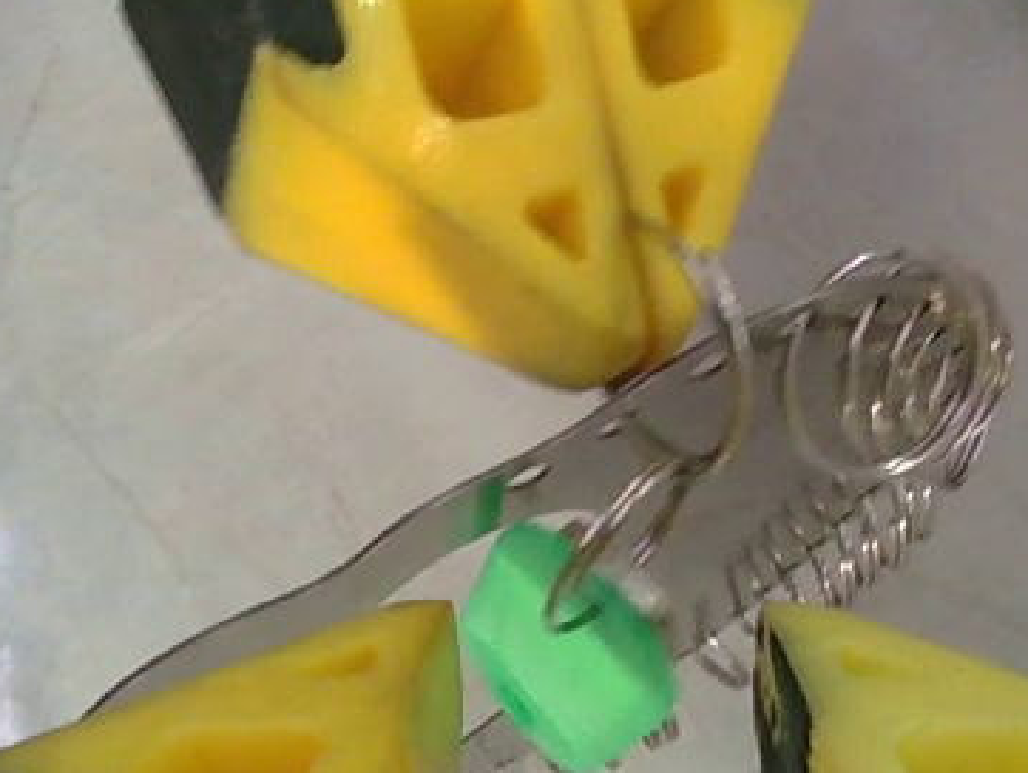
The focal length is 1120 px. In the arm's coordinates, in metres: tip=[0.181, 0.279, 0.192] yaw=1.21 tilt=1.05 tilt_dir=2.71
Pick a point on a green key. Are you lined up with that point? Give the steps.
Green key: at (583, 677)
Where the gripper would land if it went straight down: (606, 667)
Gap right in the picture ≈ -0.002 m
Gap up in the picture ≈ -0.001 m
Picture right, in the arm's axes = (cos(yaw), sin(yaw)) = (cos(1.21), sin(1.21)) = (0.353, 0.936)
Picture up, in the arm's axes = (-sin(yaw), cos(yaw)) = (-0.936, 0.353)
Move = gap right · picture right + gap up · picture up = -0.002 · (0.353, 0.936) + (-0.001) · (-0.936, 0.353) = (0.000, -0.002) m
Goal = tip + move = (0.181, 0.279) + (0.000, -0.002) = (0.181, 0.277) m
Distance to move = √(0.000² + (-0.002)²) = 0.002 m
Lined up (within 0.02 m)? 0.002 < 0.02, so yes
